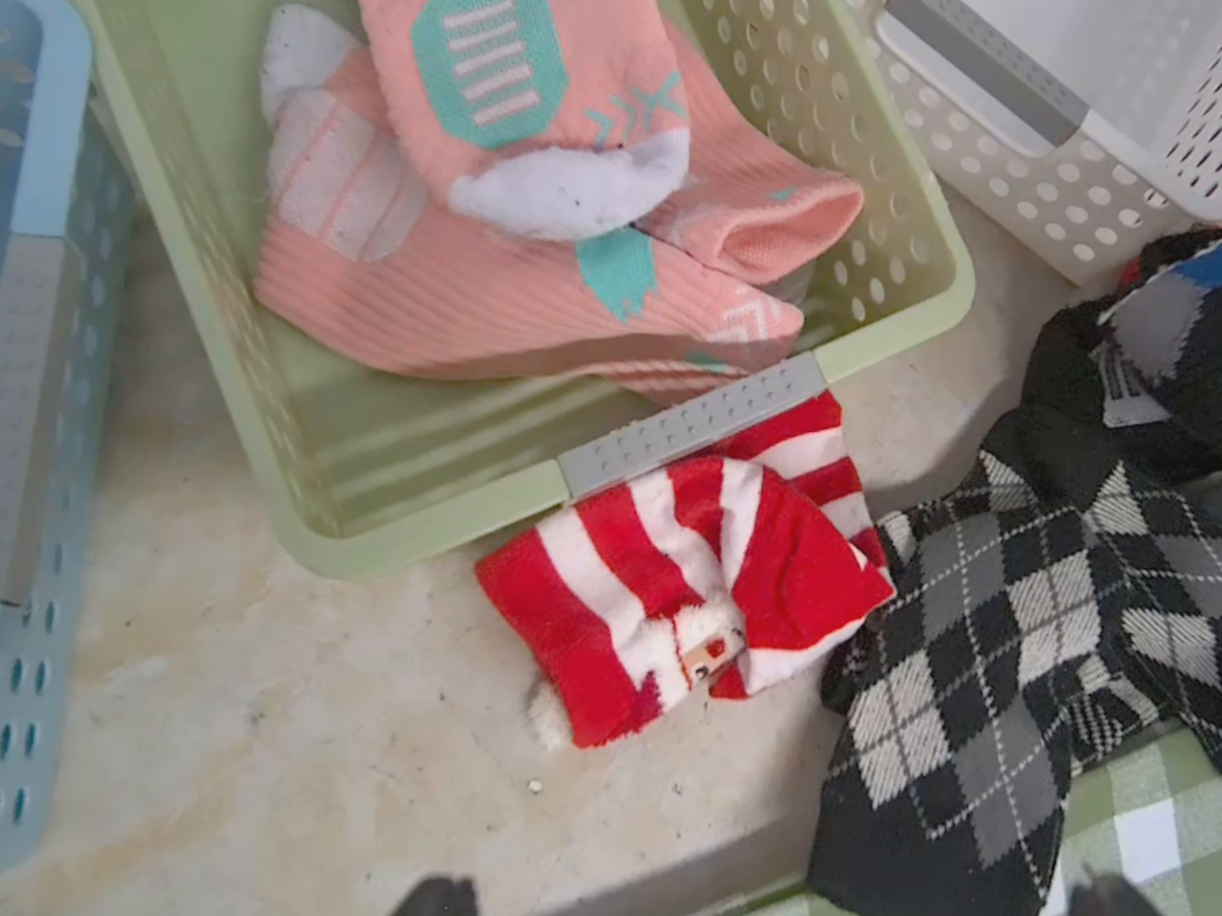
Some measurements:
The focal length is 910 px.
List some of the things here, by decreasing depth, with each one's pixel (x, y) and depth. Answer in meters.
pink sock: [356, 253], 0.293 m
red christmas sock: [662, 585], 0.293 m
pink sock: [748, 209], 0.281 m

